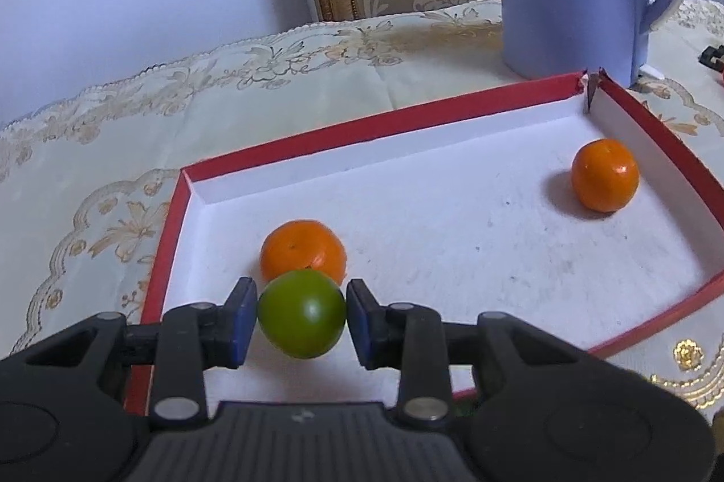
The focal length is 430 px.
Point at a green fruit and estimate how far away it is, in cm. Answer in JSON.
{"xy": [300, 307], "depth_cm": 13.2}
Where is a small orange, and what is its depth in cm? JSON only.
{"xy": [603, 169], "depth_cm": 19.0}
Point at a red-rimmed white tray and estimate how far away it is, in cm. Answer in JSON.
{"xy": [448, 202], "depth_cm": 24.5}
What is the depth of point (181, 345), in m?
0.081
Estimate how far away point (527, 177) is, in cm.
24.3
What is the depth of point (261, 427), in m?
0.057
